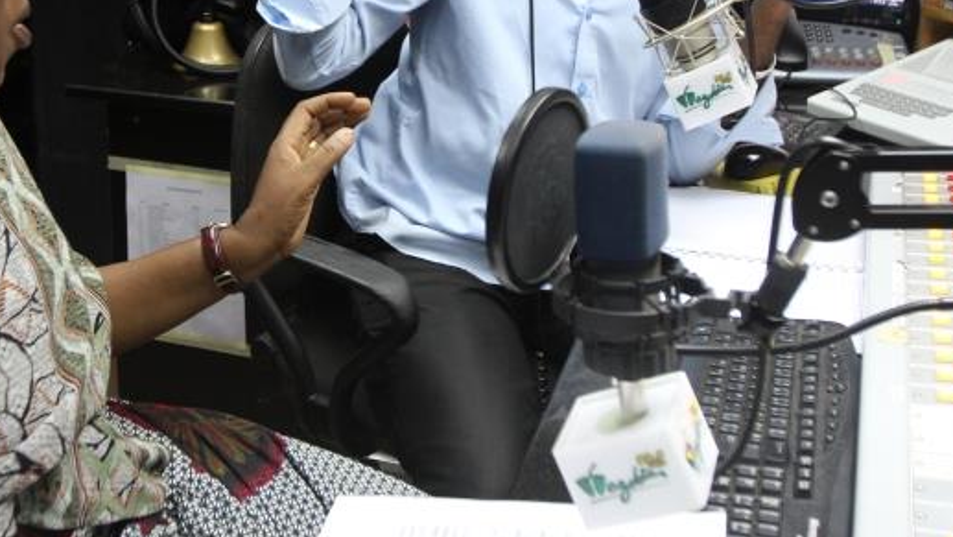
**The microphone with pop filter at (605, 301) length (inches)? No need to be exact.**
11 inches, roughly.

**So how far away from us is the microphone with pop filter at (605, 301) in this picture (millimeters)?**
1160 millimeters, roughly.

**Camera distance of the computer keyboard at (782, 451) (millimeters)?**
About 1564 millimeters.

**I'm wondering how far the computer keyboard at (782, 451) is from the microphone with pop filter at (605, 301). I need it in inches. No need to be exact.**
Just about 19 inches.

